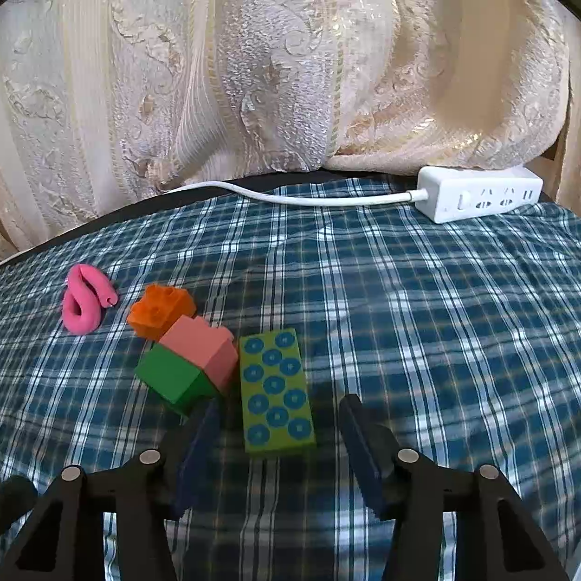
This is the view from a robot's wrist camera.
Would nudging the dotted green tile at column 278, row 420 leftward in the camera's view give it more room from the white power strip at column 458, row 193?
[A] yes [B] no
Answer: A
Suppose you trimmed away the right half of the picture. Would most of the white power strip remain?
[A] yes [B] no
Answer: B
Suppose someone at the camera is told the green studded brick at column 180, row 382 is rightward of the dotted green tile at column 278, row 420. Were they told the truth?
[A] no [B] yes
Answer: A
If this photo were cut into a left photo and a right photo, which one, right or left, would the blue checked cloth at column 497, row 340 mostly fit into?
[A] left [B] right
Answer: B
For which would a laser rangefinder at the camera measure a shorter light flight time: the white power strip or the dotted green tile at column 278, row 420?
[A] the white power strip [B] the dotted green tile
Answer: B
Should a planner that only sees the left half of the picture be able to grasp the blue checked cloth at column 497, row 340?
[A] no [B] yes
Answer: A
